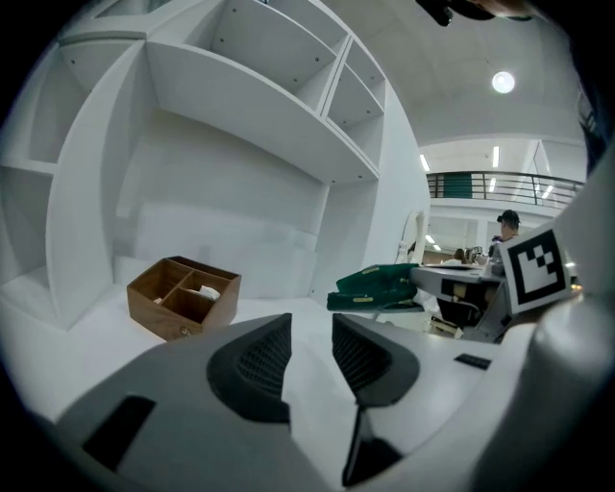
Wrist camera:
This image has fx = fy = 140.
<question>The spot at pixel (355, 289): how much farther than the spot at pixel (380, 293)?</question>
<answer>1.9 inches</answer>
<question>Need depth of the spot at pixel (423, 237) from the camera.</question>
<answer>63.5 inches</answer>
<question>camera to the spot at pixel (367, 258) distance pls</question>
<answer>18.2 inches</answer>
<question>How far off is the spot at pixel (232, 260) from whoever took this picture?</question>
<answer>16.9 inches</answer>
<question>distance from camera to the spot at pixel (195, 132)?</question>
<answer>11.6 inches</answer>
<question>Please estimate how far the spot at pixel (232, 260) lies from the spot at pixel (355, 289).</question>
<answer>14.8 inches</answer>
